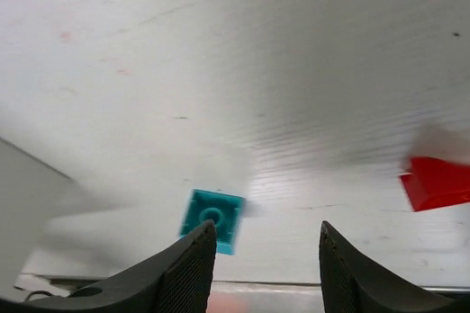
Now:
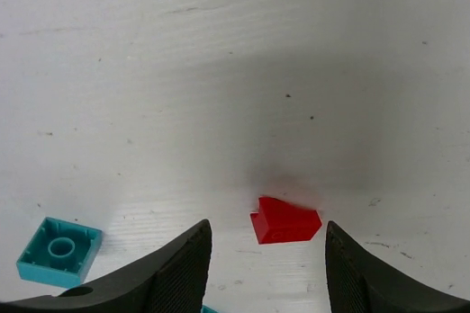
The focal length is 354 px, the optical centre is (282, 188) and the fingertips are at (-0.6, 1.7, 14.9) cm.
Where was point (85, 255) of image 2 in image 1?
[232, 223]
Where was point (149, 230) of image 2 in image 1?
[288, 195]
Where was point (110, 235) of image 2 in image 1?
[251, 201]
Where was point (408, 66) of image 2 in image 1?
out of view
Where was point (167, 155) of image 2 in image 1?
[303, 124]
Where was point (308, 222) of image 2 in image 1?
out of view
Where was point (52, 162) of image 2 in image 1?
[191, 142]
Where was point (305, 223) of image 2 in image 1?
out of view
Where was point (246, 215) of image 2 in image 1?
[394, 176]
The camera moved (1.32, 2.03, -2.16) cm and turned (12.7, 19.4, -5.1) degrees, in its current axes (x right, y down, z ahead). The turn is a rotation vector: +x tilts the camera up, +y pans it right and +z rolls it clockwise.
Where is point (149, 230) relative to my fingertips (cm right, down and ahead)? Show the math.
In image 1: (288, 195)
Lens distortion: small
With the camera's turn undone = (288, 195) rotated by (-12.7, -19.4, 5.1) degrees = (157, 273)
Disparity in y = 273 − 230 = 43 px
Pixels from centre = 273 − 188 = 85 px
Depth = (focal length × move down − pixels from centre × move ahead) ÷ disparity = (354 × 2.03 − 85 × (-2.16)) ÷ 43 = (718.62 − (-183.6)) ÷ 43 = 902.22 ÷ 43 = 21.0 cm
Right of the camera = (x − centre x) × depth ÷ focal length = (149 − 282) × 21.0 ÷ 354 = -7.9 cm
Down from the camera = (y − centre y) × depth ÷ focal length = (230 − 188) × 21.0 ÷ 354 = 2.5 cm
Offset = (right, down, depth) − fingertips = (-7.9, 2.5, 21.0) − (-0.6, 1.7, 14.9) = (-7.3, 0.8, 6.1) cm
Between the fingers? no
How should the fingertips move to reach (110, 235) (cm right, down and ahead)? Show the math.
In image 1: (251, 201)
Lens distortion: small
With the camera's turn undone = (251, 201) rotated by (-12.7, -19.4, 5.1) degrees = (112, 278)
Disparity in y = 278 − 235 = 43 px
Pixels from centre = 278 − 188 = 90 px
Depth = (focal length × move down − pixels from centre × move ahead) ÷ disparity = (354 × 2.03 − 90 × (-2.16)) ÷ 43 = (718.62 − (-194.4)) ÷ 43 = 913.02 ÷ 43 = 21.2 cm
Right of the camera = (x − centre x) × depth ÷ focal length = (110 − 282) × 21.2 ÷ 354 = -10.3 cm
Down from the camera = (y − centre y) × depth ÷ focal length = (235 − 188) × 21.2 ÷ 354 = 2.8 cm
Offset = (right, down, depth) − fingertips = (-10.3, 2.8, 21.2) − (-0.6, 1.7, 14.9) = (-9.7, 1.1, 6.3) cm
Between the fingers? no
